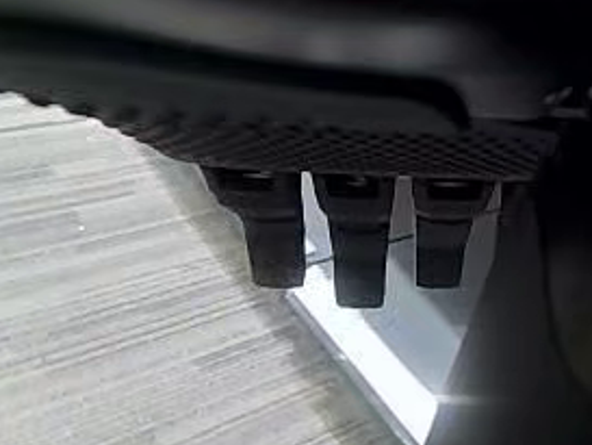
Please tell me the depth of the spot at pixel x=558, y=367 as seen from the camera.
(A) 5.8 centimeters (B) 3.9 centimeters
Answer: (A) 5.8 centimeters
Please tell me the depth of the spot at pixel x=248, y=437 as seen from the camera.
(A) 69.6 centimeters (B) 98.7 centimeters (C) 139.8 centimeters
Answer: (A) 69.6 centimeters
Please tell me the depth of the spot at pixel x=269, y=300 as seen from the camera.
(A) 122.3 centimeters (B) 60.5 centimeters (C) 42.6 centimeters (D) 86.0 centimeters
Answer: (D) 86.0 centimeters
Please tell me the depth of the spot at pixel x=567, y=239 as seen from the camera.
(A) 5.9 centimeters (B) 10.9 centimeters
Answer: (A) 5.9 centimeters
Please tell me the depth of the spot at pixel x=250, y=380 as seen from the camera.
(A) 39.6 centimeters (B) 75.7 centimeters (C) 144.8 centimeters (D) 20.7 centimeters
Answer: (B) 75.7 centimeters
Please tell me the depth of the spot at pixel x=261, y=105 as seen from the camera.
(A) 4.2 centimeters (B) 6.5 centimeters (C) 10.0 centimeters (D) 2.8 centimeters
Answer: (B) 6.5 centimeters
